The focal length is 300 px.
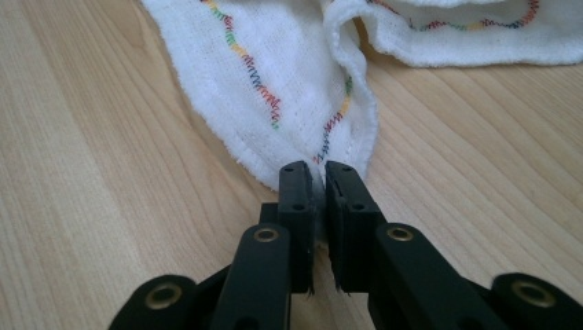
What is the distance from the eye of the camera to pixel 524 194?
0.123 metres

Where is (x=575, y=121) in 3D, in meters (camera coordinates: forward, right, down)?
(0.141, 0.135, -0.020)

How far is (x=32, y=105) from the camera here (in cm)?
12.5

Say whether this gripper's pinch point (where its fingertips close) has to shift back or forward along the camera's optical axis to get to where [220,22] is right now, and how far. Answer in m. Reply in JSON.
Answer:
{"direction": "forward", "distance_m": 0.024}

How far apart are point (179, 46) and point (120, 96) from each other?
1.34 inches

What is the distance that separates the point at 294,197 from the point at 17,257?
0.098m

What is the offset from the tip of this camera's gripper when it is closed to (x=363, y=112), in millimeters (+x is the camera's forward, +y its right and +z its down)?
(3, 19, -27)

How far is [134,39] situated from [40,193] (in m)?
0.081

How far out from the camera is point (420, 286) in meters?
0.052

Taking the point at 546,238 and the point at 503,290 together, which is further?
the point at 546,238

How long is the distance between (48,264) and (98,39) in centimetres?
10.4

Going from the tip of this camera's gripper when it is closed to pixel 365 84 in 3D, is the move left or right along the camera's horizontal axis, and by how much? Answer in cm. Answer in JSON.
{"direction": "right", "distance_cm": 2.1}

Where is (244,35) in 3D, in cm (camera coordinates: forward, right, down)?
(13.3, -2.1, -5.8)

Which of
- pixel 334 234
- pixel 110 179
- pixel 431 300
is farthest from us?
pixel 110 179

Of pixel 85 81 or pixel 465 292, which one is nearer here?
pixel 465 292

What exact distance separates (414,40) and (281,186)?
0.118 m

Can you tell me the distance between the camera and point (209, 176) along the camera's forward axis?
116mm

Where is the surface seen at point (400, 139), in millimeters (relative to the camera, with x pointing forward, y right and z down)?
(131, 48, -11)

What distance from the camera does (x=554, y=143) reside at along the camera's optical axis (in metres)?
0.135

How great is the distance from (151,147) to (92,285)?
2.07 inches

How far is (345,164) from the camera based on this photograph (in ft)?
0.332

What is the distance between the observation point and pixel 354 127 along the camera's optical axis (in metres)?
0.112

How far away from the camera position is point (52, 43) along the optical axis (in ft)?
0.459

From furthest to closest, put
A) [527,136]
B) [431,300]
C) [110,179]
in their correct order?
[527,136], [110,179], [431,300]

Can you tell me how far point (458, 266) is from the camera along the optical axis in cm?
10.9

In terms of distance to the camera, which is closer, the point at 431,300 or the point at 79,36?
the point at 431,300

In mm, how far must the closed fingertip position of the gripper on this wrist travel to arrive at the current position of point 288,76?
45
